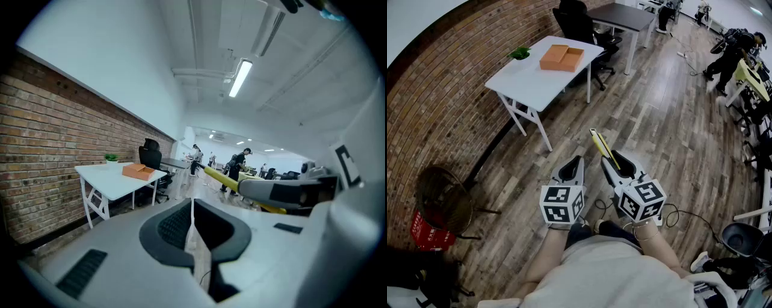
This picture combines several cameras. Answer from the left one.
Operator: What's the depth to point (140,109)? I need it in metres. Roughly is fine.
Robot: 1.16 m.
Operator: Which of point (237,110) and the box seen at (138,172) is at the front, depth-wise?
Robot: The box seen at (138,172).
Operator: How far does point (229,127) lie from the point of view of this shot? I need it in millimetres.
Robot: 3278 mm.
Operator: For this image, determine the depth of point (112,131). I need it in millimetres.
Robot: 918 mm.
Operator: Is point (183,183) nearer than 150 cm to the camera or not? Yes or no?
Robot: No.
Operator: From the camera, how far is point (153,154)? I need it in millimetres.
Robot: 1290 mm.
